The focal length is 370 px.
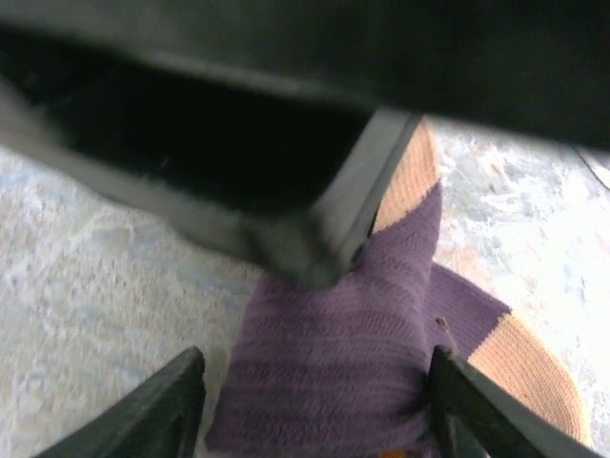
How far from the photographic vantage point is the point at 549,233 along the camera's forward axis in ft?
0.707

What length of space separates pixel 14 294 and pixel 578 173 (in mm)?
322

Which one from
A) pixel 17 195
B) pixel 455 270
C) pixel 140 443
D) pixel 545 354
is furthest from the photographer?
pixel 455 270

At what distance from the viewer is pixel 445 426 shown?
3.22 inches

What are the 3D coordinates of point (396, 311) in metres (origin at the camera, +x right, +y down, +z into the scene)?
(0.022, 0.021, 0.095)

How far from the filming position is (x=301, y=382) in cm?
8.0

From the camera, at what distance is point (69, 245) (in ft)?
0.354

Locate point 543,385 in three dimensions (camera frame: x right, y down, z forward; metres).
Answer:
(0.084, 0.056, 0.132)

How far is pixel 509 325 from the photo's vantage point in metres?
0.139

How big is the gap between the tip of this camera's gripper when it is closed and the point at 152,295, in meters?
0.054

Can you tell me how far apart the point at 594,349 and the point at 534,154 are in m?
0.127

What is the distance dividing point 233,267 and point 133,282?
31 mm

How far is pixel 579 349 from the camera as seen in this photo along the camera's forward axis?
184 millimetres

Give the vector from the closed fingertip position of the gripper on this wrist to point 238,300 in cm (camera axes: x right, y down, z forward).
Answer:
(-2.5, -1.2, 2.7)

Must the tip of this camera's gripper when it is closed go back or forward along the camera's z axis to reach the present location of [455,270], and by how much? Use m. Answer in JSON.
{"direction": "forward", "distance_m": 0.075}

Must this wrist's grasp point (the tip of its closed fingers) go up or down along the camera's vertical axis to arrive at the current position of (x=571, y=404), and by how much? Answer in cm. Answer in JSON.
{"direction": "down", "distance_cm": 2.7}

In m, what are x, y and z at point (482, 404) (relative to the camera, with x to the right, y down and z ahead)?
(0.030, 0.030, 0.065)

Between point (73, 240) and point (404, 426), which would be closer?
point (404, 426)

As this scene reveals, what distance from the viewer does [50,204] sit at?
0.362 feet

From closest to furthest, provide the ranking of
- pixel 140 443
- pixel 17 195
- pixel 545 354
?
pixel 140 443, pixel 17 195, pixel 545 354

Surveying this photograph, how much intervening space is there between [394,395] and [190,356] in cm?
4.8

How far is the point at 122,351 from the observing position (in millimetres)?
102

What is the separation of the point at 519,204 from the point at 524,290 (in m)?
0.056

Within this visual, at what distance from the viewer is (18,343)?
3.69 inches

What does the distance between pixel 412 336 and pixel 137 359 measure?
7.5 centimetres

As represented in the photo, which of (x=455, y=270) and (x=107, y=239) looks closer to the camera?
(x=107, y=239)

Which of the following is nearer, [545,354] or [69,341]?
[69,341]
